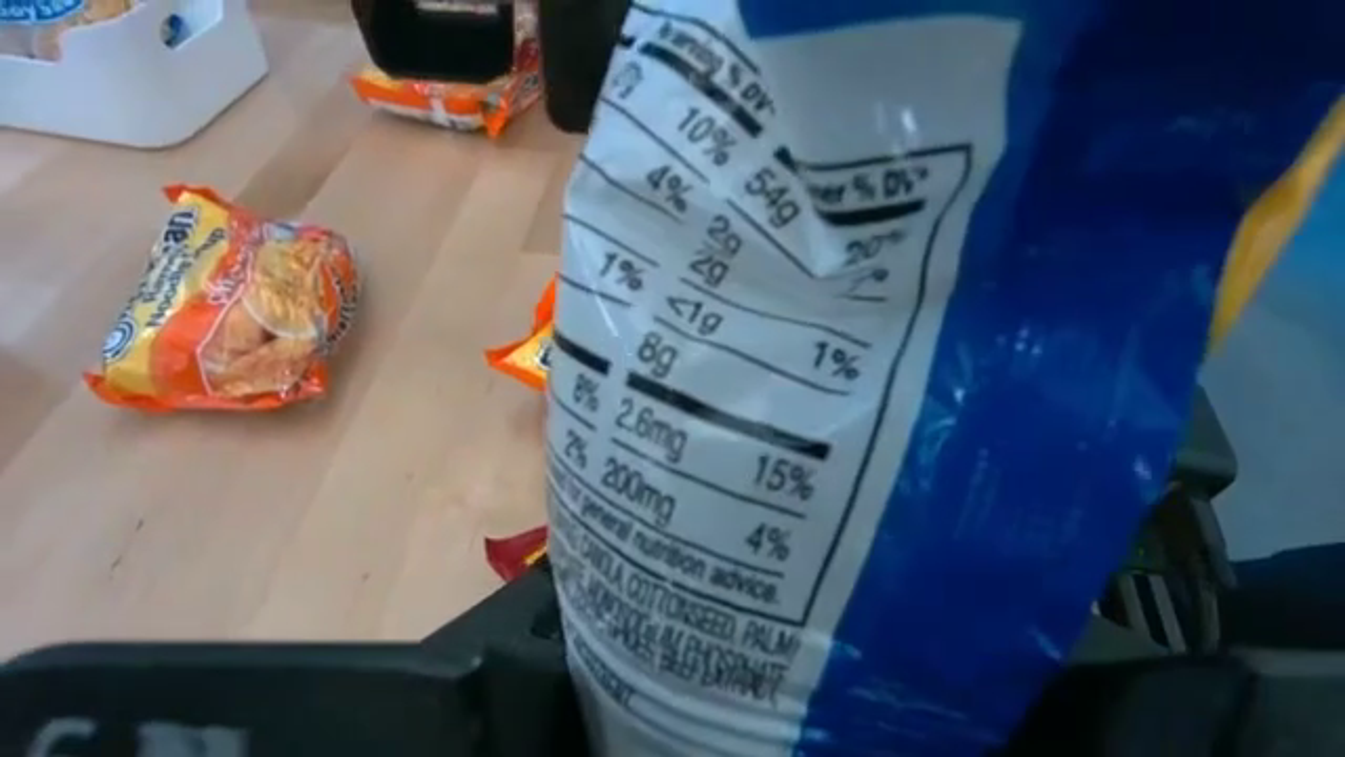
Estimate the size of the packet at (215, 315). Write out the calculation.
Real size ≈ 9.2 cm
Edge pixels: (140, 290), (329, 354)
Apparent size = √((329 - 140)² + (354 - 290)²) = 200 px
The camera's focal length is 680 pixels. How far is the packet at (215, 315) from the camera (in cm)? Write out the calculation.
Distance = focal length · real size / apparent size = 680 · 9.2 / 200 = 31.3 cm
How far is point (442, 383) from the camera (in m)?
0.332
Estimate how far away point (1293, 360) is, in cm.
130.5
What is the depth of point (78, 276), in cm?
37.2
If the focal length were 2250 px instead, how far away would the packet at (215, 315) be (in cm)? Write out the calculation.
Distance = focal length · real size / apparent size = 2250 · 9.2 / 200 = 103.5 cm
